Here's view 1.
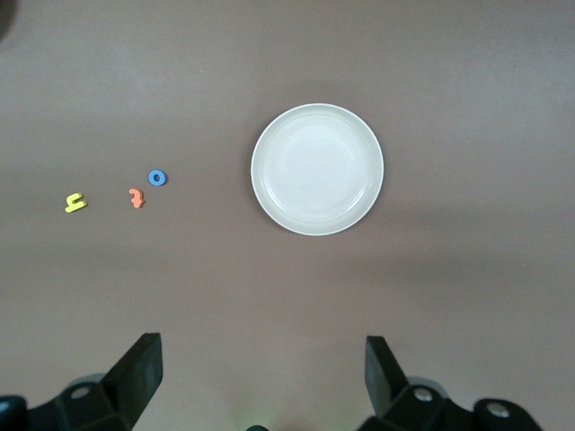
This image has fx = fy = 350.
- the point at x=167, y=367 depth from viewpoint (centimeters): 64
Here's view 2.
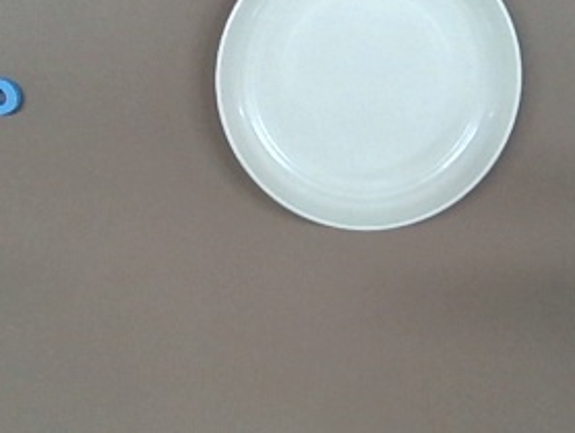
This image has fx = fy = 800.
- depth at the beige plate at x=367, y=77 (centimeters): 54
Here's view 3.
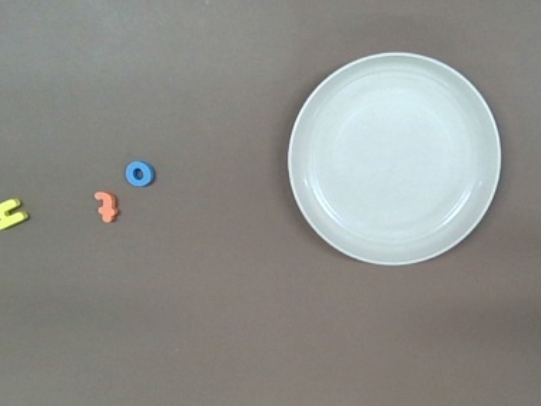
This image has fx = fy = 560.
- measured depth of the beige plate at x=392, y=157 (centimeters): 53
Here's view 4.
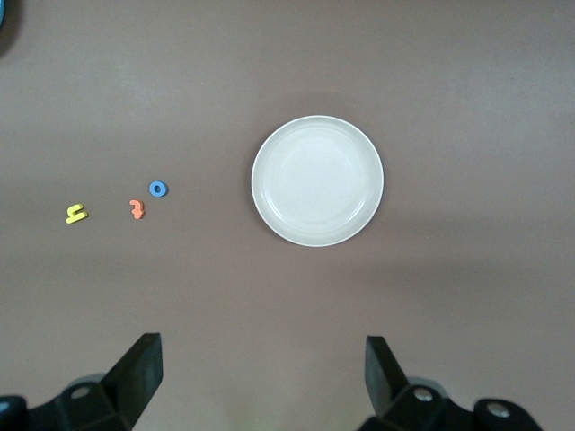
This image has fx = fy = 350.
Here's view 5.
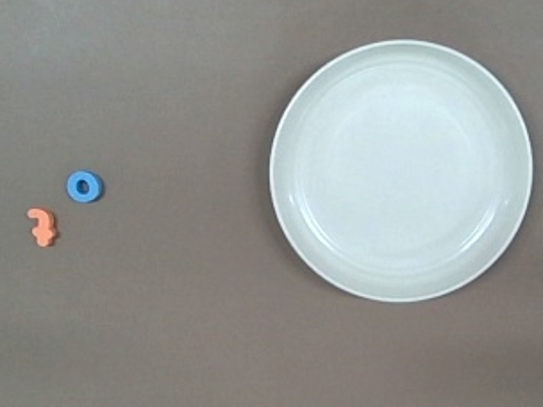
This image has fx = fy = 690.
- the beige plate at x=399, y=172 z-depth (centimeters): 54
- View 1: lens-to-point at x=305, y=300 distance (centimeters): 60
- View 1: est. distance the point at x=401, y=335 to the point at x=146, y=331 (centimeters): 46
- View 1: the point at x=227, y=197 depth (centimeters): 56
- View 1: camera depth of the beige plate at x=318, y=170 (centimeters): 54
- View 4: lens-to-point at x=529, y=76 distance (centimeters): 51
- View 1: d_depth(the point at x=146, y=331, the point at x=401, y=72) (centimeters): 11
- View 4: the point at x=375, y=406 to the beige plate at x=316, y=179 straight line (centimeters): 44
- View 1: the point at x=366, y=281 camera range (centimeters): 59
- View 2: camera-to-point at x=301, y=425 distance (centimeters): 62
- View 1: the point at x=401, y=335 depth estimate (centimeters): 61
